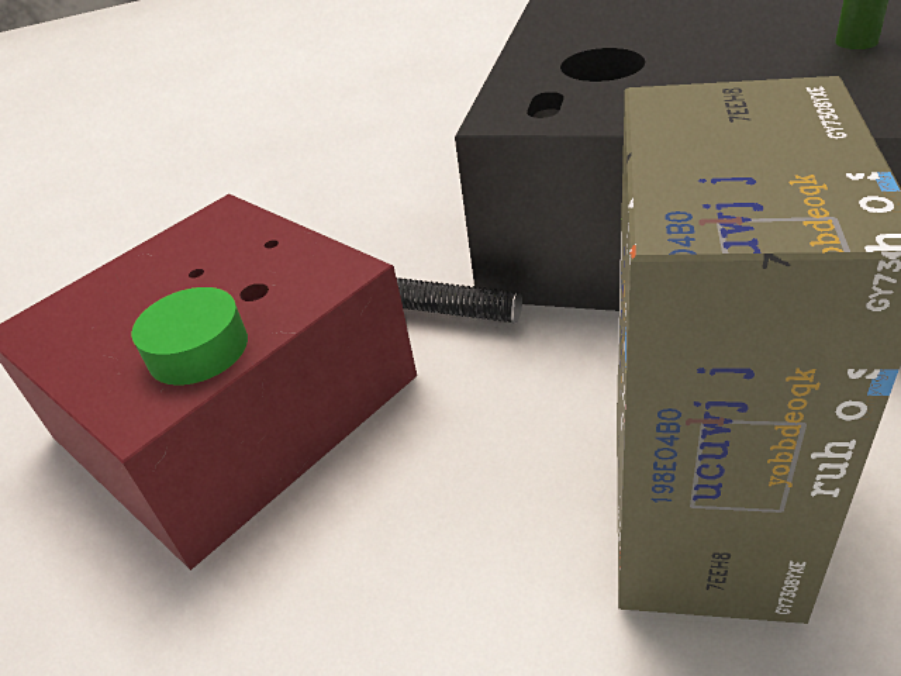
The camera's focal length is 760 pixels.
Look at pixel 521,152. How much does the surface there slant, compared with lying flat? Roughly 90°
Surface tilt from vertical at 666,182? Roughly 90°
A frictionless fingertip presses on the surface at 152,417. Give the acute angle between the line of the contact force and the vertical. Roughly 0°
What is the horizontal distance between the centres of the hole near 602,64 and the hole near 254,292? Roughly 0.149 m
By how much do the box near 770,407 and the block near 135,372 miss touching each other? Roughly 0.070 m
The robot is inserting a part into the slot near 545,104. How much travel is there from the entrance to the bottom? Roughly 0.006 m
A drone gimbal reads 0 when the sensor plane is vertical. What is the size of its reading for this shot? Roughly 41°
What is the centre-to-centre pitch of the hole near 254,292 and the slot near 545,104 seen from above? Roughly 0.114 m
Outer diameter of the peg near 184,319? Roughly 0.028 m
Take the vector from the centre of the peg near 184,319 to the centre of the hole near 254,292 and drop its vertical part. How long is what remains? Roughly 0.027 m
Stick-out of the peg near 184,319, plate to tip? Roughly 0.011 m
